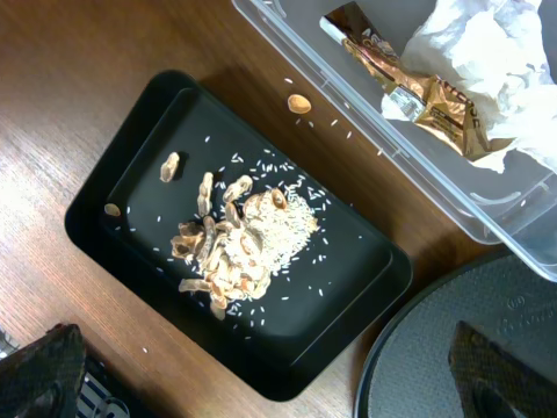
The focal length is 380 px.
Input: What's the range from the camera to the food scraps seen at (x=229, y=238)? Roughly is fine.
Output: 36 cm.
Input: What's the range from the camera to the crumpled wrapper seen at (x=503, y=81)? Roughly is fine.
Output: 28 cm.
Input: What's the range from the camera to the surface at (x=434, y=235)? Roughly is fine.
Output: 34 cm.
